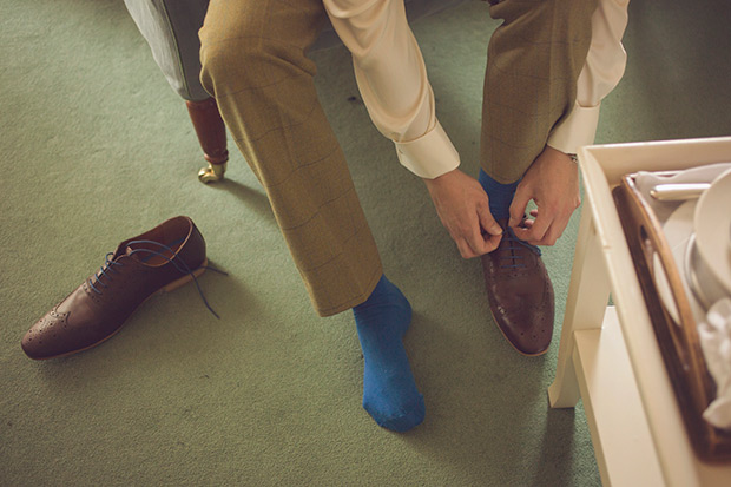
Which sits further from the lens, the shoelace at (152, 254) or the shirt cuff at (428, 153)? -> the shoelace
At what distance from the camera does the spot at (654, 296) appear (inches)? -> ~24 inches
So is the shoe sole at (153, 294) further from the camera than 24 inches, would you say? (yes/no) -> yes
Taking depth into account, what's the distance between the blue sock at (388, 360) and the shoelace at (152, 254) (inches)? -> ~15 inches
